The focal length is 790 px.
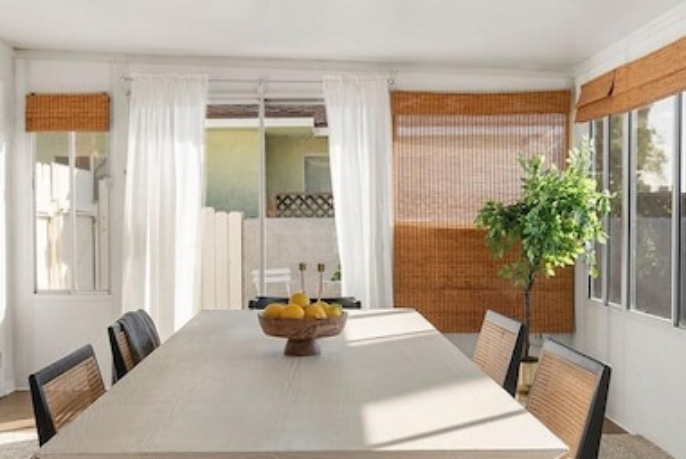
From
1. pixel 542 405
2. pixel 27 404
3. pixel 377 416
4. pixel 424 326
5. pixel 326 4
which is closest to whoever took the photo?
pixel 377 416

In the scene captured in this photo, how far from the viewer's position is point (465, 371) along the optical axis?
2238 millimetres

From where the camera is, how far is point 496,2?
14.3 ft

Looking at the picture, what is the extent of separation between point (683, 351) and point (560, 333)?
1763 millimetres

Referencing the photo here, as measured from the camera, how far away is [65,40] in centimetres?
529

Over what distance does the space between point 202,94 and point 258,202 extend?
35.6 inches

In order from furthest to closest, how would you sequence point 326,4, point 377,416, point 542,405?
point 326,4, point 542,405, point 377,416

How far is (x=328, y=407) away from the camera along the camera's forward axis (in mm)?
1805

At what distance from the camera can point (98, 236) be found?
5.76 m

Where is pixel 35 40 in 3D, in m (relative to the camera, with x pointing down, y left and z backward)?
(-1.29, 2.10, -5.29)

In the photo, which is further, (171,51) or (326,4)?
(171,51)

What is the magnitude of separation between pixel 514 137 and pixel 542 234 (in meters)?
1.14

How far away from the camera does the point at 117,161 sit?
5737 millimetres

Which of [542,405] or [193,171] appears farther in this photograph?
[193,171]

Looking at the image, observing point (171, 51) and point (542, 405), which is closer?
point (542, 405)

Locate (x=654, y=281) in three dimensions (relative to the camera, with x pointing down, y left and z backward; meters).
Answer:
(0.31, -1.85, -4.82)

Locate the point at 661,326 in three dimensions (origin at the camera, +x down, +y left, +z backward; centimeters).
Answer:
(56, -182, -462)

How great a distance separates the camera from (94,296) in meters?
5.69

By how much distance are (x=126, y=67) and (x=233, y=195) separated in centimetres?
122

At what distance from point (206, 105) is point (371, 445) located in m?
4.55

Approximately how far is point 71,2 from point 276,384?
3130 millimetres

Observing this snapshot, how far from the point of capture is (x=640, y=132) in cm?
506

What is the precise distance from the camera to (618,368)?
5.27m
